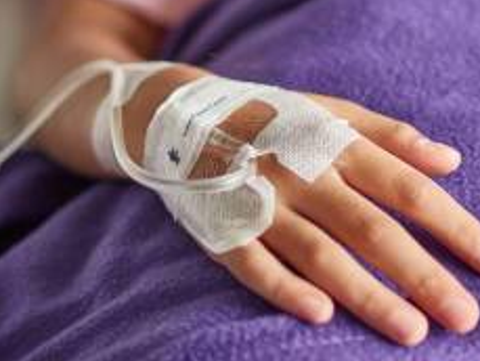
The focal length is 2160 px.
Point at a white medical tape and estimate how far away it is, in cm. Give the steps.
Location: (256, 194)
Edge pixels: (156, 187), (346, 122)
Size in pixels = sqrt((346 - 156)^2 + (187 - 122)^2) = 201 px
Actual size ≈ 8.0 cm
Distance from the camera = focal length * actual size / size in pixels = 2160 * 8.0 / 201 = 86.0 cm
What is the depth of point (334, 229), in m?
0.84
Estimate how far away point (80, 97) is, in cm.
98.7
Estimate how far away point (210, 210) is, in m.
0.84
